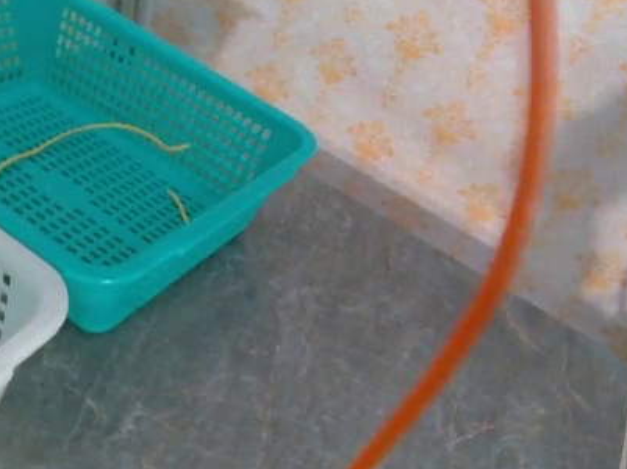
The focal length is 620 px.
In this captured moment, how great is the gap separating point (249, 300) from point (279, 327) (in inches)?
1.40

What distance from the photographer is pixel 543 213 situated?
64.3cm

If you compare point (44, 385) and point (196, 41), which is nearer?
point (44, 385)

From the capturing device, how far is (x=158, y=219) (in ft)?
1.811

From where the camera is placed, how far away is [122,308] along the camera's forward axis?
43.0 cm

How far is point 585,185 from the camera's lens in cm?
60.9

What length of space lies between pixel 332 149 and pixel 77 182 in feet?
0.971

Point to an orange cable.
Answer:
(496, 271)

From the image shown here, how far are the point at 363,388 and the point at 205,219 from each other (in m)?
0.185

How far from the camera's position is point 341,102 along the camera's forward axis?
69.6cm

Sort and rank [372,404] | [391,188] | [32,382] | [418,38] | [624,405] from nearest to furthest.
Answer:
[32,382] < [372,404] < [624,405] < [418,38] < [391,188]

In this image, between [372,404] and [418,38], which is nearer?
[372,404]

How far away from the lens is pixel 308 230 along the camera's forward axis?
60.7 centimetres

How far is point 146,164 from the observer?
1.974ft

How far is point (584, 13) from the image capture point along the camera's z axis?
0.545 metres

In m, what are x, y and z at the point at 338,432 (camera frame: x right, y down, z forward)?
(0.018, 0.146, 0.443)

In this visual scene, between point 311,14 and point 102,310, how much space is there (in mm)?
405

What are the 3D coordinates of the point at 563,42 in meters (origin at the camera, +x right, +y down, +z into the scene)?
(0.224, -0.170, 0.563)

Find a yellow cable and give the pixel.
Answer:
[108, 125]
